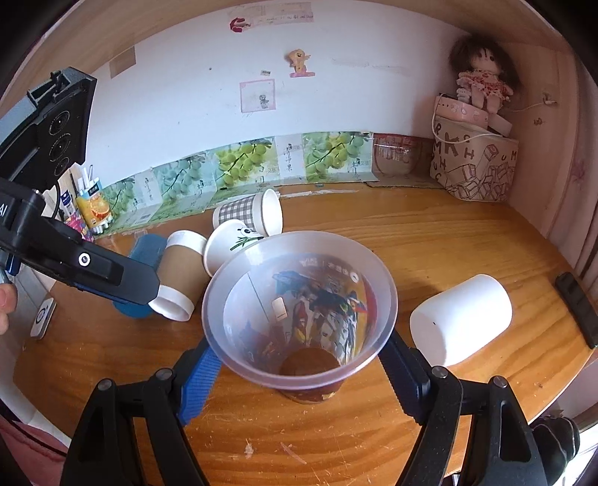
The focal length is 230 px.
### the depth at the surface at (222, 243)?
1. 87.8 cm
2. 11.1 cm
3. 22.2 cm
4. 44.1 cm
3. 22.2 cm

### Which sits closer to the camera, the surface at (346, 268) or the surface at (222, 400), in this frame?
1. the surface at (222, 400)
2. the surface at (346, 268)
2. the surface at (346, 268)

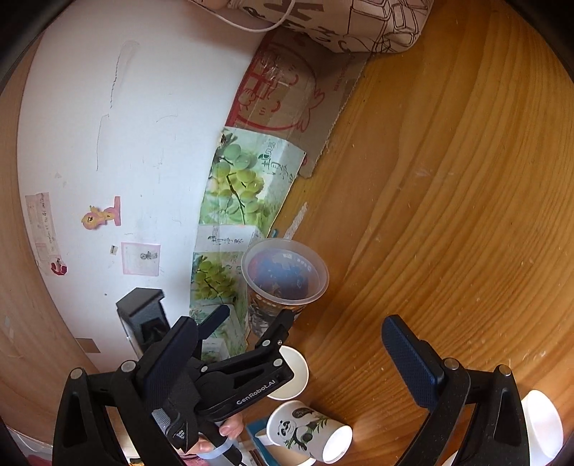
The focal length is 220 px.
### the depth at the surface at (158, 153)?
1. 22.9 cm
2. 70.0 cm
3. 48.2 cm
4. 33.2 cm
1. 22.9 cm

